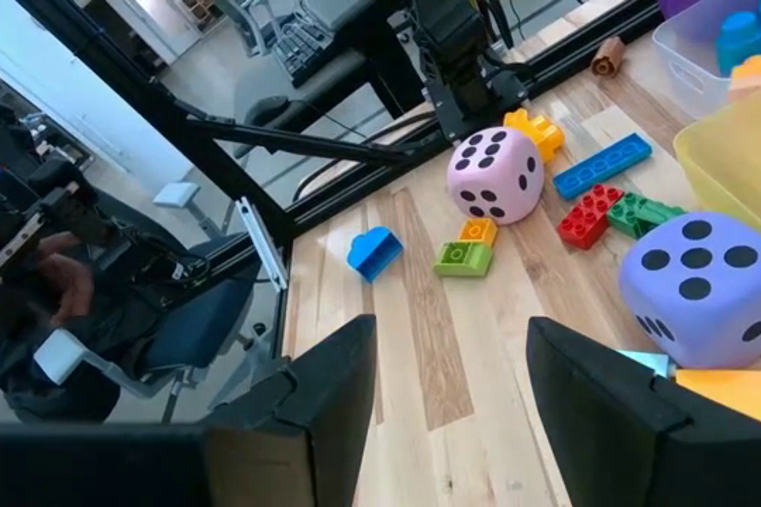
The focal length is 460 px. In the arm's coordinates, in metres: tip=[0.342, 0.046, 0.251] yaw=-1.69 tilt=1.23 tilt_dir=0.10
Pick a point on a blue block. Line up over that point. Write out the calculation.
Blue block: pixel (627, 152)
Where the gripper would land: below the picture
Error right in the picture ≈ 0.098 m
Error up in the picture ≈ 0.343 m
Picture right, in the arm's axes = (cos(yaw), sin(yaw)) = (cos(-1.69), sin(-1.69)) = (-0.119, -0.993)
Picture up, in the arm's axes = (-sin(yaw), cos(yaw)) = (0.993, -0.119)
Move = error right · picture right + error up · picture up = 0.098 · (-0.119, -0.993) + 0.343 · (0.993, -0.119) = (0.329, -0.138) m
Goal = tip + move = (0.342, 0.046) + (0.329, -0.138) = (0.671, -0.092) m
Length of the move = √(0.329² + (-0.138)²) = 0.357 m
Lined up to begin with (within 0.02 m)? 0.357 ≥ 0.02, so no
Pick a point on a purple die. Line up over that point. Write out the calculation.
Purple die: pixel (712, 290)
Where the gripper would land: below the picture
Error right in the picture ≈ 0.086 m
Error up in the picture ≈ 0.116 m
Picture right, in the arm's axes = (cos(yaw), sin(yaw)) = (cos(-1.69), sin(-1.69)) = (-0.119, -0.993)
Picture up, in the arm's axes = (-sin(yaw), cos(yaw)) = (0.993, -0.119)
Move = error right · picture right + error up · picture up = 0.086 · (-0.119, -0.993) + 0.116 · (0.993, -0.119) = (0.105, -0.099) m
Goal = tip + move = (0.342, 0.046) + (0.105, -0.099) = (0.447, -0.053) m
Length of the move = √(0.105² + (-0.099)²) = 0.144 m
Lined up to begin with (within 0.02 m)? 0.144 ≥ 0.02, so no
